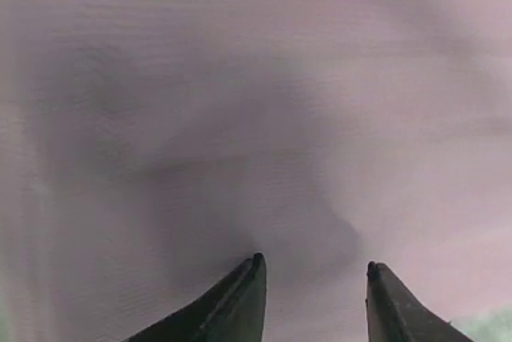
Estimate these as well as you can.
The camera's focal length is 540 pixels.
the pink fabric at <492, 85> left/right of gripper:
Right
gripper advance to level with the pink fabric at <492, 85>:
0.045m
